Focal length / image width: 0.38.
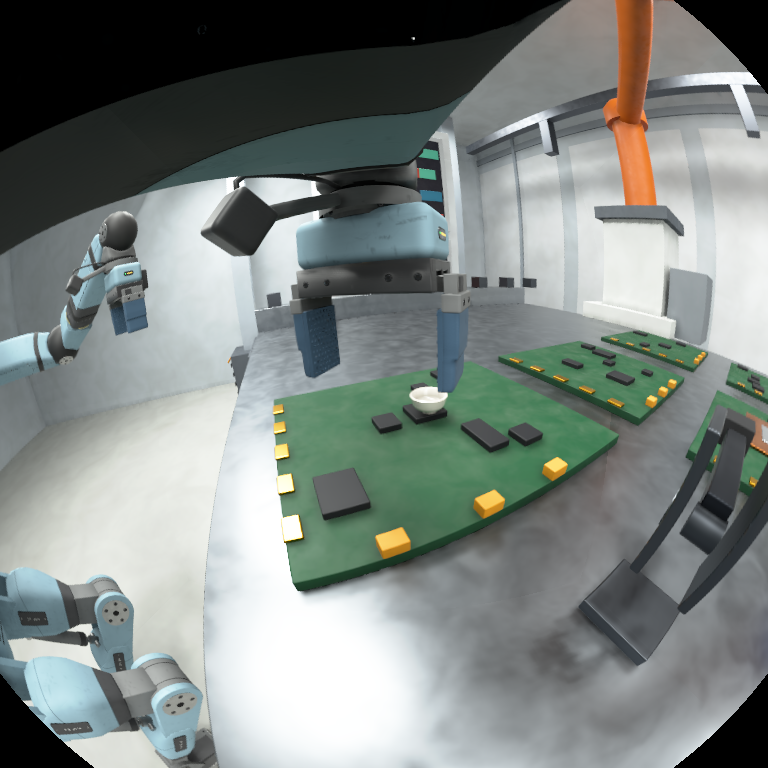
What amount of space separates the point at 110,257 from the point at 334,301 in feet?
4.521

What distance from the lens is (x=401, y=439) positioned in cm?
42.3

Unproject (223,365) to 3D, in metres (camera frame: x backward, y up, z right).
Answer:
(-3.228, 0.230, -1.999)

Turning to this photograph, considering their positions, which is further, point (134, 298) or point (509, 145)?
point (509, 145)

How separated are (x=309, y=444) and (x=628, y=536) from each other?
0.448 m

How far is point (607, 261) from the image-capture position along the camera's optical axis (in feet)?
4.426

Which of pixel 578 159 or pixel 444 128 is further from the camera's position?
pixel 444 128

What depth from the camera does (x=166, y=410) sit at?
2.648 metres

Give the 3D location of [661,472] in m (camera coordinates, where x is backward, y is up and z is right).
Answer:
(-0.277, -0.133, 0.416)

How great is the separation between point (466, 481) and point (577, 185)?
3.562 metres

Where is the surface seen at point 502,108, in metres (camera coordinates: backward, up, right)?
(-2.041, 3.155, 1.357)

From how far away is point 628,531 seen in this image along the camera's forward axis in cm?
21.5

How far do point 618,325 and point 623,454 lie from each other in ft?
4.855

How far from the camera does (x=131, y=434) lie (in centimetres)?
213.4

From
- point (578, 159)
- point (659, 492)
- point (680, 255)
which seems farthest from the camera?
point (578, 159)

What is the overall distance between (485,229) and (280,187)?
9.745 ft

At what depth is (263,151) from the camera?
0.034m

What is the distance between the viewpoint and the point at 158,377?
115.18 inches

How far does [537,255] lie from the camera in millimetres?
3056

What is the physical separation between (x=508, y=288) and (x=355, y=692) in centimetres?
237.2

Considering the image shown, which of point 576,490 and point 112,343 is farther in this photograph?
point 112,343

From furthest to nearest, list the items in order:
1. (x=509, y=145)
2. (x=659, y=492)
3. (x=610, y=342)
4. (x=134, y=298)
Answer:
1. (x=509, y=145)
2. (x=610, y=342)
3. (x=134, y=298)
4. (x=659, y=492)

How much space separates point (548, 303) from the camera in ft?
10.203
